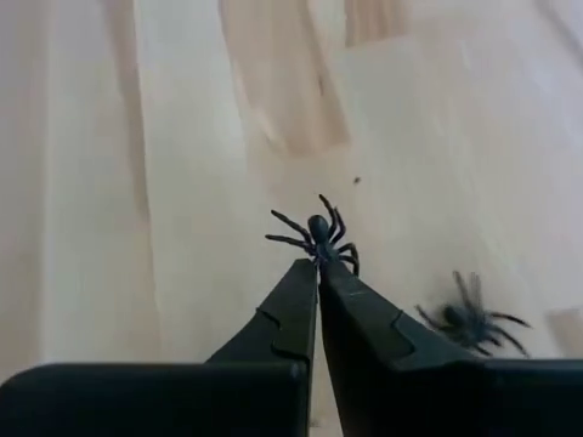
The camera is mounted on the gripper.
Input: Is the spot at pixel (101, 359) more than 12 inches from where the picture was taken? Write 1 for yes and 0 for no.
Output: 0
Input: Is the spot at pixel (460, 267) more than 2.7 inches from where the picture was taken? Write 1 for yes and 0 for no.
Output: 1
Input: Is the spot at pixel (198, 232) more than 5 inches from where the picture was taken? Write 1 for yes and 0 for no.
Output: 1
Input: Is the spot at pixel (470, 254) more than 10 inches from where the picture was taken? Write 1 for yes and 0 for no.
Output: 0
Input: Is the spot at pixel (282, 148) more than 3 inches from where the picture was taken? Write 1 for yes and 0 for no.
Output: 1
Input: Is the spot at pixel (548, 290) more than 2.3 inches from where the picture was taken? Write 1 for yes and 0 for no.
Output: 1
